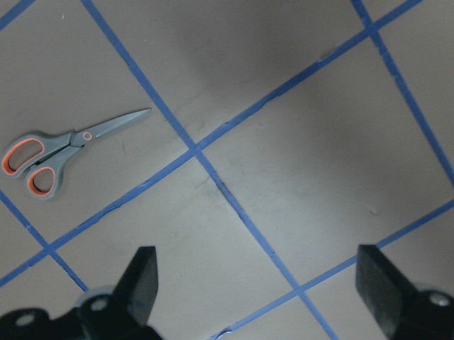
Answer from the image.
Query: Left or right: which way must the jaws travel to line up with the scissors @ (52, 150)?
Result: From the hand's current position, the scissors @ (52, 150) is to the left.
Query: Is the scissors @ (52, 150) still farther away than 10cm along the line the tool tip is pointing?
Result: Yes
